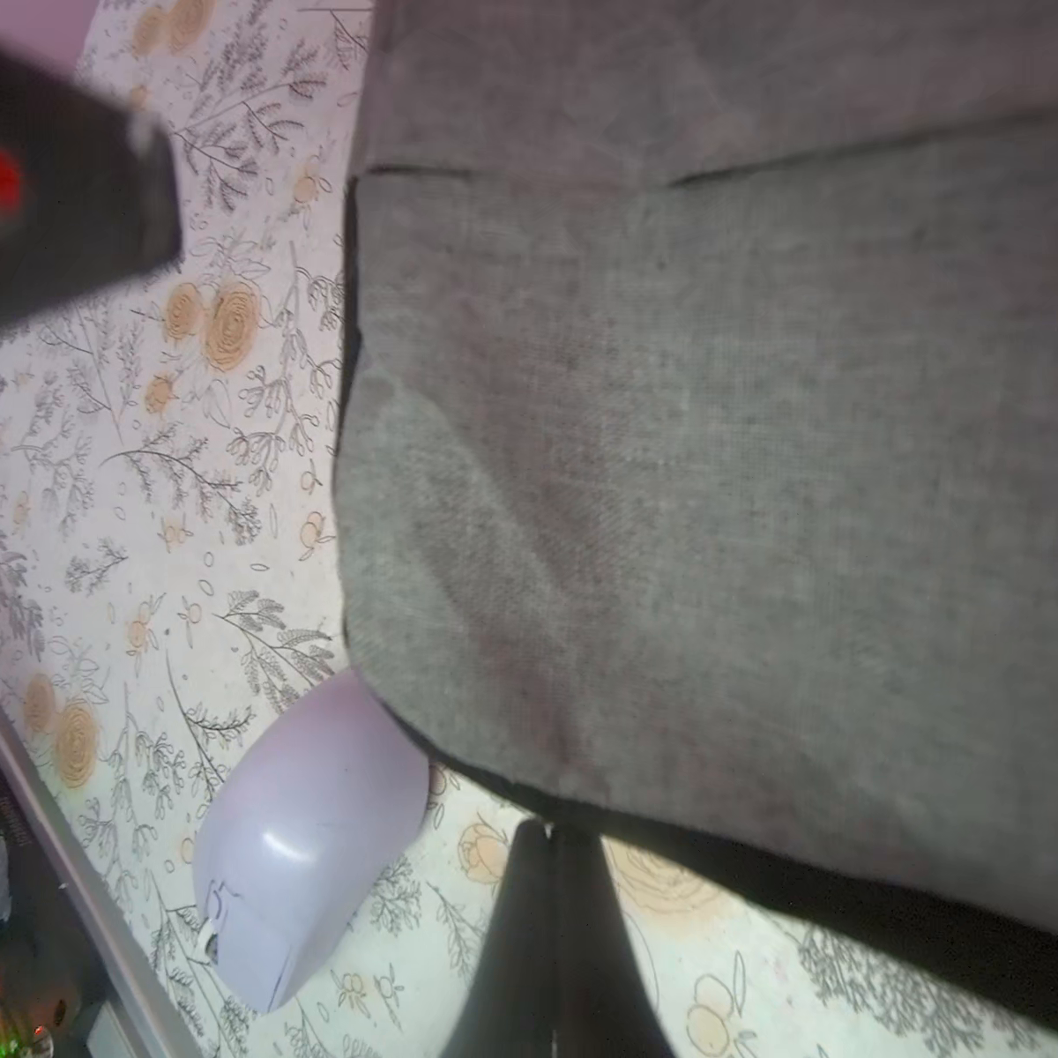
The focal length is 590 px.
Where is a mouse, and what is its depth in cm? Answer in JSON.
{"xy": [318, 806], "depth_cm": 17.7}
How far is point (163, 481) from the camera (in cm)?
28.3
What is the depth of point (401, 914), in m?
0.20
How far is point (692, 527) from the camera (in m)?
0.09
